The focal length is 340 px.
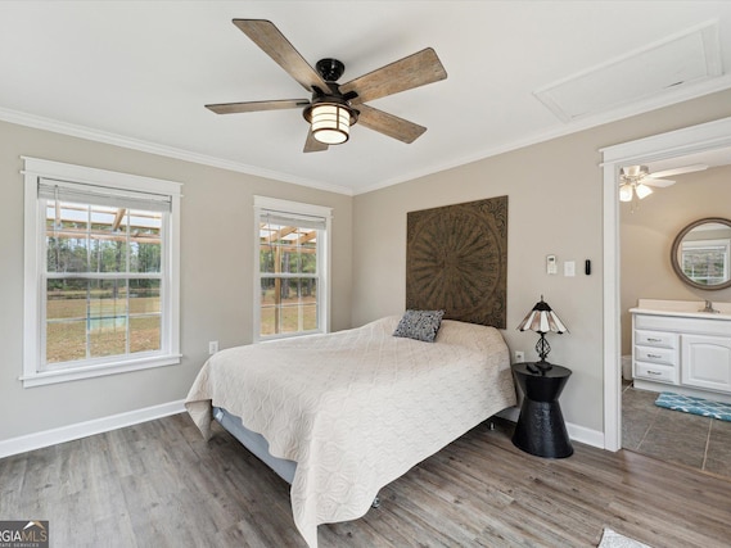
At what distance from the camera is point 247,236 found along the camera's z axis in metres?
3.77

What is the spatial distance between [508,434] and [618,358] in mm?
1041

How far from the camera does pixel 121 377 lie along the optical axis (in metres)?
3.05

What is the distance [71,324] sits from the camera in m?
2.92

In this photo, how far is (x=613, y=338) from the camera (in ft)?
7.99

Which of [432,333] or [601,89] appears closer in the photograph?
[601,89]

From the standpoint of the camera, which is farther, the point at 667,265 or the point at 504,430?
the point at 667,265

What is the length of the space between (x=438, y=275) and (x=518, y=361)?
117 centimetres

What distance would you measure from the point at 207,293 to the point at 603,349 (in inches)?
140

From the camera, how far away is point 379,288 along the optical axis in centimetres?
435

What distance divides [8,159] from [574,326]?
4.50 metres

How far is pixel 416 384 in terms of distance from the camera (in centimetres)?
210

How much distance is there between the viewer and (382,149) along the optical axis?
10.5 feet

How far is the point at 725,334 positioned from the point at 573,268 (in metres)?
2.13

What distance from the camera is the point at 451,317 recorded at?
3.48 meters

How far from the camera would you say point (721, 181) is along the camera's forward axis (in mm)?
3591

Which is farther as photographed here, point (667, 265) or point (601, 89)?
point (667, 265)

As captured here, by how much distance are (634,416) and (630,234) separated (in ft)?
7.69

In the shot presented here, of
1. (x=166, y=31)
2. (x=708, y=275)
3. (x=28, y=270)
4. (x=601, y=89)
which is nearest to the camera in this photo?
(x=166, y=31)

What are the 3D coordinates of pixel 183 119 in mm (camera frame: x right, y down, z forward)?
(-1408, -1198, 2683)

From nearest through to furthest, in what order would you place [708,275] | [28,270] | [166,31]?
[166,31]
[28,270]
[708,275]

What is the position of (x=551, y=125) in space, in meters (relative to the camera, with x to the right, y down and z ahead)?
(1.50, -1.20, 2.65)

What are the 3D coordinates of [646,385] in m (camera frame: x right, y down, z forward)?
(3.22, 1.27, 3.74)
